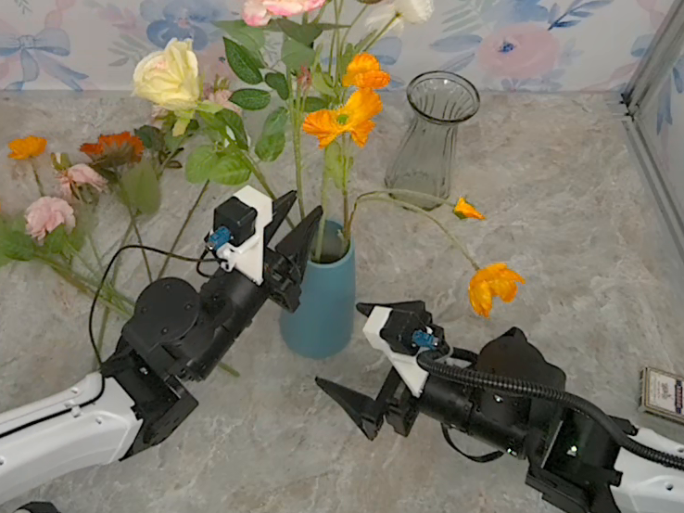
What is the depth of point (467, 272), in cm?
101.8
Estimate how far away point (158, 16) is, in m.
1.145
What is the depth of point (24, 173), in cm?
112.6
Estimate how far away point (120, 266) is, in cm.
101.1
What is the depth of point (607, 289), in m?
0.997
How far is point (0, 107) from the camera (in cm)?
123.1
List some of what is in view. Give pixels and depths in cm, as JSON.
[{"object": "pink rose stem", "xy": [41, 216], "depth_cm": 99.6}, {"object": "clear glass vase", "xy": [420, 171], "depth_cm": 111.4}]
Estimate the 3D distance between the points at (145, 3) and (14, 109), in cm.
31.2
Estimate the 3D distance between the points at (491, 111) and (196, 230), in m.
0.562
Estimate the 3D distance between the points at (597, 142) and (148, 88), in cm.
86.0
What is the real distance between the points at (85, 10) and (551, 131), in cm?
81.1
